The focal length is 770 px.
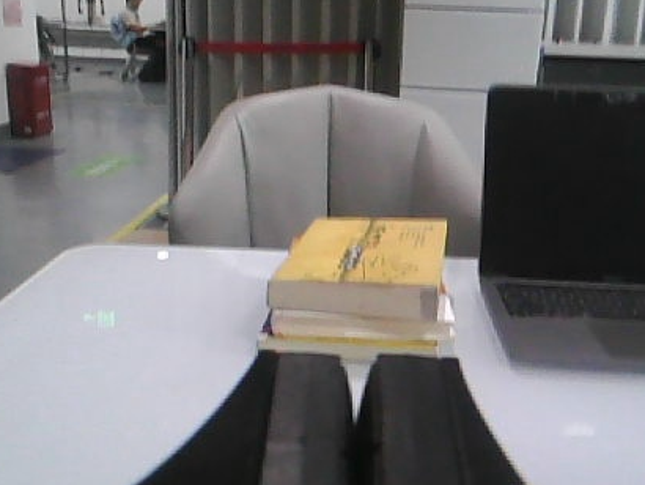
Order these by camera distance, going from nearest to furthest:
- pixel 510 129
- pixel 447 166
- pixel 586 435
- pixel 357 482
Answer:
pixel 357 482
pixel 586 435
pixel 510 129
pixel 447 166

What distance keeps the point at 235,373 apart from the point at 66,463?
15.8 cm

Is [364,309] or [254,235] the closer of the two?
[364,309]

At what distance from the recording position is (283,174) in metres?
1.189

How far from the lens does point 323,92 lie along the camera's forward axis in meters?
1.233

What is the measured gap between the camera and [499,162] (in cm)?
82.6

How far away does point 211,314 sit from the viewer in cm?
74.5

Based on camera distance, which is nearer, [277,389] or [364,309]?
[277,389]

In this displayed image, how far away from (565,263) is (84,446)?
53.9 cm

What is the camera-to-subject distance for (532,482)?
1.587 feet

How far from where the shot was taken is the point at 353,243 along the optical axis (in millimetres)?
752

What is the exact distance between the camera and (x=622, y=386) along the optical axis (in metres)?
0.614

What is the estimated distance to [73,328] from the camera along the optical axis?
2.314ft

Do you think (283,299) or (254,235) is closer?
(283,299)

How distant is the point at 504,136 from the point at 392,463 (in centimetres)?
77.1

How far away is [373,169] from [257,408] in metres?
1.108

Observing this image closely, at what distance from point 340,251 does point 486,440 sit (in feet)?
2.087

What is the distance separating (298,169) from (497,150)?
43.4 cm

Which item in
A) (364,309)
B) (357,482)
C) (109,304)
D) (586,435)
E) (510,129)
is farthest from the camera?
(510,129)

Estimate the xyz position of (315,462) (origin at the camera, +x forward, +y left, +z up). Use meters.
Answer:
(0.090, 0.001, -0.025)

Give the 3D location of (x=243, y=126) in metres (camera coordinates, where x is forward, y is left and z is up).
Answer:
(1.183, 0.121, 0.177)

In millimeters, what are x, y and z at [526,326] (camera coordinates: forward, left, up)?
(707, -189, -78)

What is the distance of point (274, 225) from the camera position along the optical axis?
46.66 inches
